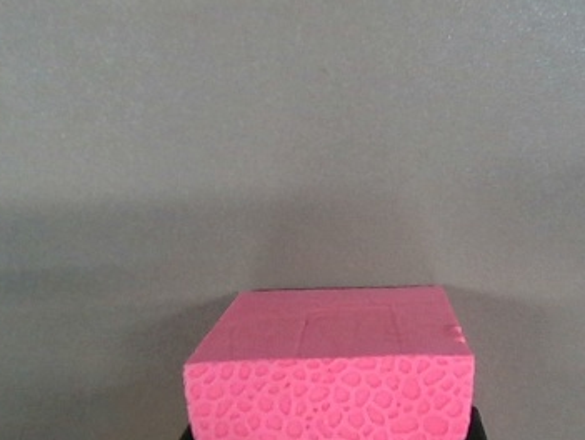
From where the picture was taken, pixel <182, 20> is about 19.0 centimeters away.
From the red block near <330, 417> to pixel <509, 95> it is 10.6 centimeters.
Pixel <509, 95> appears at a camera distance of 18.1 centimeters.
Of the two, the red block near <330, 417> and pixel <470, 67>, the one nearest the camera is the red block near <330, 417>.
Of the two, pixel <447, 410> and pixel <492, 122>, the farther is pixel <492, 122>.
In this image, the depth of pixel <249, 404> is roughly 13.3 centimeters.
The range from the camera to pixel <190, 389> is 13.4 centimeters.
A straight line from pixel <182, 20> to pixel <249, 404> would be 11.3 centimeters long.
